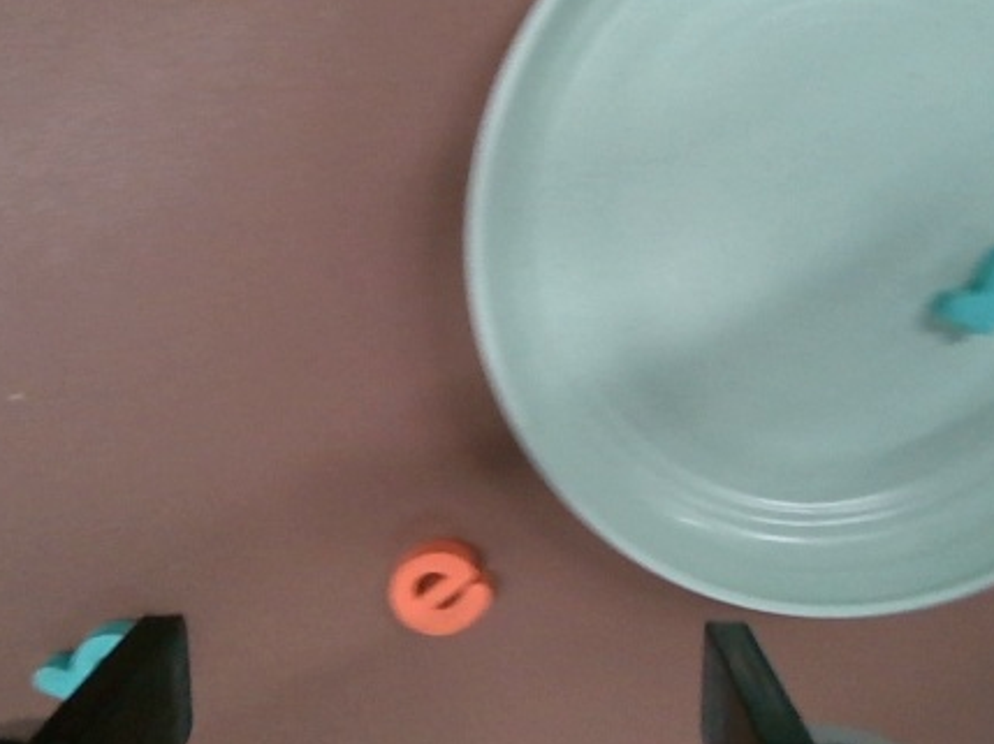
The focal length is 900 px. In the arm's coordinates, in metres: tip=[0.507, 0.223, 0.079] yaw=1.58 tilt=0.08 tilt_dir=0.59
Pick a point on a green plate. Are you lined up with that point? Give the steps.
Green plate: pixel (740, 174)
Where the gripper would land: (456, 476)
Gap right in the image ~ 0.075 m
Gap up in the image ~ 0.081 m
Image right, in the arm's axes = (cos(yaw), sin(yaw)) = (cos(1.58), sin(1.58)) = (-0.009, 1.000)
Image up, in the arm's axes = (-sin(yaw), cos(yaw)) = (-1.000, -0.009)
Move = gap right * image right + gap up * image up = 0.075 * (-0.009, 1.000) + 0.081 * (-1.000, -0.009) = (-0.082, 0.074) m
Goal = tip + move = (0.507, 0.223) + (-0.082, 0.074) = (0.425, 0.297) m
Distance to move = sqrt((-0.082)**2 + 0.074**2) = 0.110 m
Lined up (within 0.02 m)? 0.110 >= 0.02, so no
